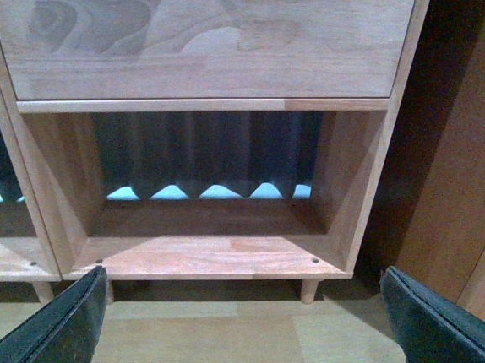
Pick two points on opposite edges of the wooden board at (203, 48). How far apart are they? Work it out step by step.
Physical size ≈ 53.5 cm
Endpoints: (2, 48), (400, 48)
Size in the image = 400 - 2 = 398 px
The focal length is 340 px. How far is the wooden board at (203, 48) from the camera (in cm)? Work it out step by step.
Depth = focal length · physical size / size in the image = 340 · 53.5 / 398 = 45.7 cm
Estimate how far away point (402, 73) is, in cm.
46.5
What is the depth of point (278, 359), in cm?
66.8
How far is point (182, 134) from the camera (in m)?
0.861
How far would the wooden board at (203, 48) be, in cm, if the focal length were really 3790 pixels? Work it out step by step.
Depth = focal length · physical size / size in the image = 3790 · 53.5 / 398 = 509.5 cm
